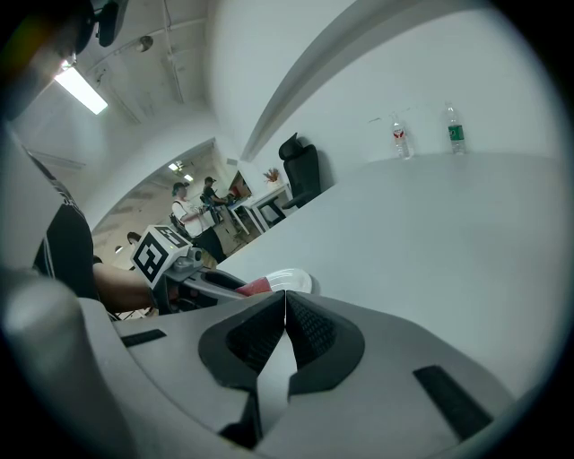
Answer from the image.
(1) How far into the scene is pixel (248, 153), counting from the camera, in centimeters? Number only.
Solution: 206.5
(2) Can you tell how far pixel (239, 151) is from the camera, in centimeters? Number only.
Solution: 201.3
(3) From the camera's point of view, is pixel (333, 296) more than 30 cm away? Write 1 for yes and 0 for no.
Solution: 0
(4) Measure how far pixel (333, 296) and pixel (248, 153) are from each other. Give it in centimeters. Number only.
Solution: 242.3
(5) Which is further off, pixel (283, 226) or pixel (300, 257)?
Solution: pixel (283, 226)
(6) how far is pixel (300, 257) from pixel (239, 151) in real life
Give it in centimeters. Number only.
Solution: 232.1
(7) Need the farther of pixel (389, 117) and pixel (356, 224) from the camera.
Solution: pixel (389, 117)
